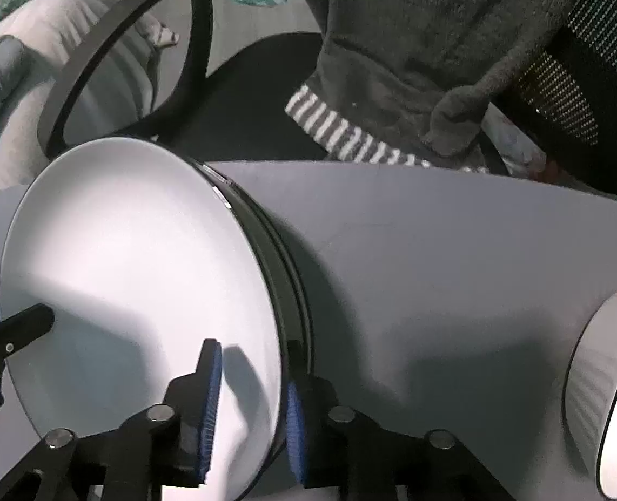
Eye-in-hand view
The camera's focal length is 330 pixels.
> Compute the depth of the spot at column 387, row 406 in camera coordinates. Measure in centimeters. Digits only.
13.7
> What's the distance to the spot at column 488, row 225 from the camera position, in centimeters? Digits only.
13.2
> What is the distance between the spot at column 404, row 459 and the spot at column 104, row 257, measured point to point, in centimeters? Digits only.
14.6
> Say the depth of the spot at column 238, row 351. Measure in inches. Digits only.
4.8
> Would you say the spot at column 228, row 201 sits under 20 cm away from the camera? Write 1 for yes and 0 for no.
1
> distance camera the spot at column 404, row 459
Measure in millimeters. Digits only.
67
